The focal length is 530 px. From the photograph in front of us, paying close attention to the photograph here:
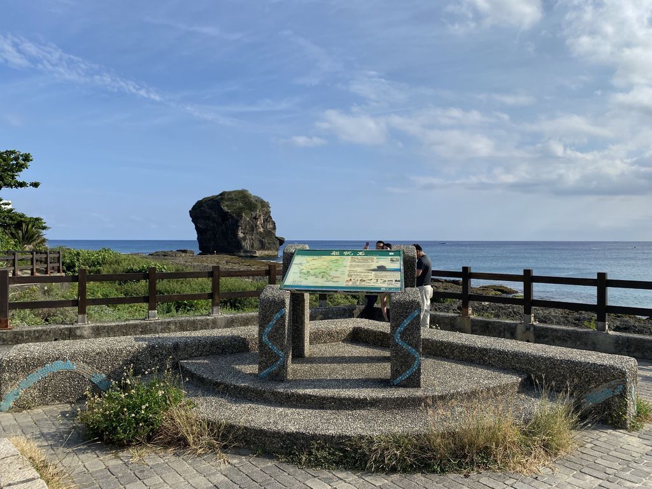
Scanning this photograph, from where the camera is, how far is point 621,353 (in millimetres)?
9117

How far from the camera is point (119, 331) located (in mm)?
10180

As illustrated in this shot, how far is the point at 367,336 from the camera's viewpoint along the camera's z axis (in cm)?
868

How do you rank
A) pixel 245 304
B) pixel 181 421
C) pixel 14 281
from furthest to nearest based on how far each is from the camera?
pixel 245 304 > pixel 14 281 > pixel 181 421

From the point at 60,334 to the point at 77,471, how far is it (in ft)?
19.4

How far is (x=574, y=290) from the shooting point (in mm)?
41875

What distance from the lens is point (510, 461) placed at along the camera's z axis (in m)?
4.64

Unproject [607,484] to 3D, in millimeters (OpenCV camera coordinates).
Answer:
(2300, 1962, 4297)

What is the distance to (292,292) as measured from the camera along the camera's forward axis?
7211mm

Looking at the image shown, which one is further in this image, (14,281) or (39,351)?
(14,281)

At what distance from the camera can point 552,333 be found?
9.89m

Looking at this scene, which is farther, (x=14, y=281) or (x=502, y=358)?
(x=14, y=281)

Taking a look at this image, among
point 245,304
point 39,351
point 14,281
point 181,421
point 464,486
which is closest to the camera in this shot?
point 464,486

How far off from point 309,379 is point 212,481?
6.85ft

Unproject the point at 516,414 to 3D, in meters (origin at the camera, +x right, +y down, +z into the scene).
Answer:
(1.92, 1.72, 5.32)

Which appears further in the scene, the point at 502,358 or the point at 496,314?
the point at 496,314

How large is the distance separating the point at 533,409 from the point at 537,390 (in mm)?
914

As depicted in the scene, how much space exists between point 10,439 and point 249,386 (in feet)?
7.60

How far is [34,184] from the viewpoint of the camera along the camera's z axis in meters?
25.8

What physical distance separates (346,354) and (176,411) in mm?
3130

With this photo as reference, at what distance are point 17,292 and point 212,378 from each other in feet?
43.0

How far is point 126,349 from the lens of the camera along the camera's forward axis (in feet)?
22.1

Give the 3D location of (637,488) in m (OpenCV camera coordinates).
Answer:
(2.50, 1.96, 4.22)
